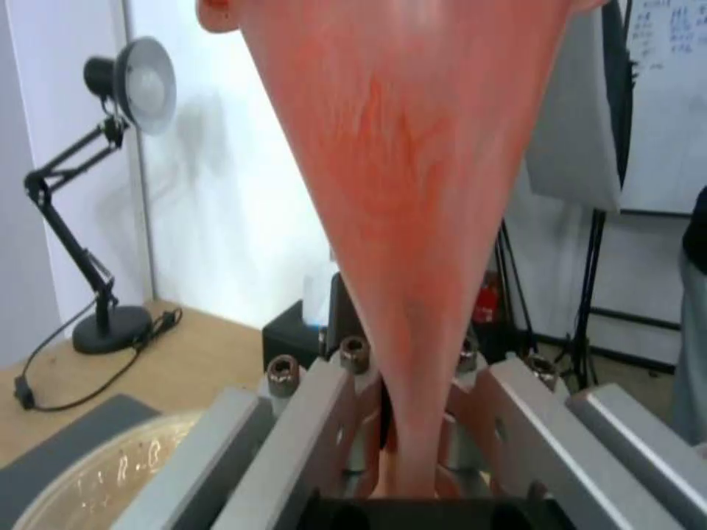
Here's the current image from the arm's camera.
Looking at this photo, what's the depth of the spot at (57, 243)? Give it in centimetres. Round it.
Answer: The depth is 103 cm.
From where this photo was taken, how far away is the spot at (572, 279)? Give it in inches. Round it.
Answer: Somewhere near 99 in.
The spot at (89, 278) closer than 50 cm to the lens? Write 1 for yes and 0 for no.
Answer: 0
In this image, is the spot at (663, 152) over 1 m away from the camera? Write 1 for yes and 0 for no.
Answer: 1
